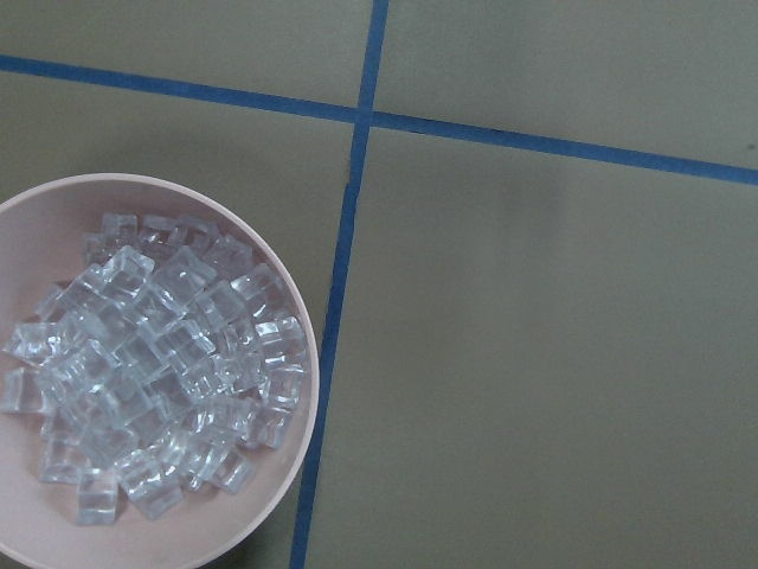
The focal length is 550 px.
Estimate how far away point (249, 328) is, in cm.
30.9
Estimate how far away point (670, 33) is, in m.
0.36
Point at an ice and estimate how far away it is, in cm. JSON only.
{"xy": [98, 485], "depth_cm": 31.0}
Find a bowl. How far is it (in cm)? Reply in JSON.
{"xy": [45, 219], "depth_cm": 28.8}
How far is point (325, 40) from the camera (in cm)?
36.1
